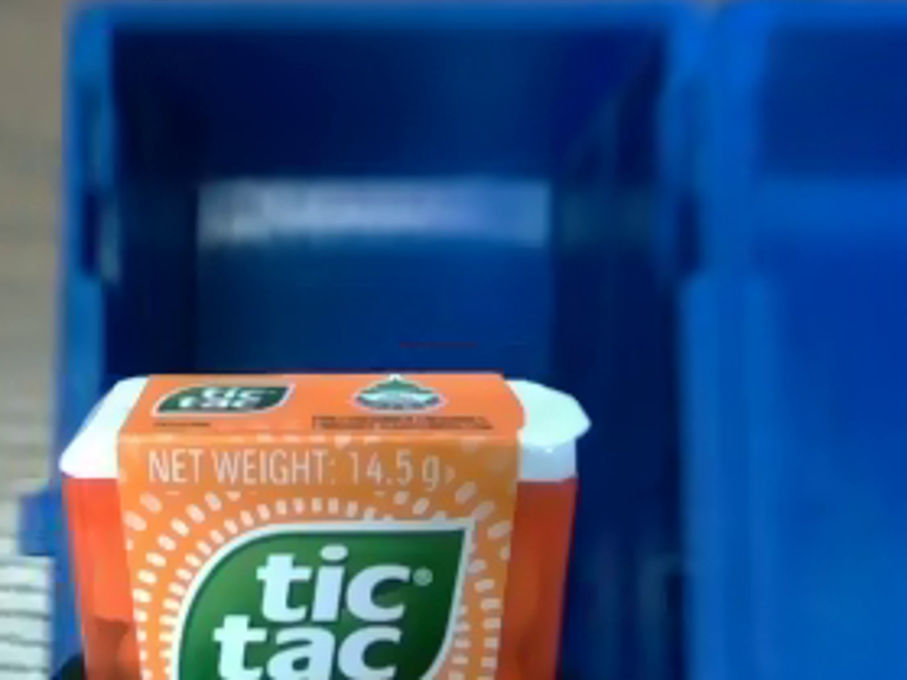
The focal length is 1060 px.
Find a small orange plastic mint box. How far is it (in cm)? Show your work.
Position in the image: (316, 515)
Opposite edges: (86, 647), (557, 647)
Size in the image = 557 − 86 = 471 px
Physical size ≈ 3.2 cm
Depth = focal length × physical size / size in the image = 1060 × 3.2 / 471 = 7.2 cm
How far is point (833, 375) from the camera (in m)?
0.230
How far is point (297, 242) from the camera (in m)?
0.239
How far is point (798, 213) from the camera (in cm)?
23.4
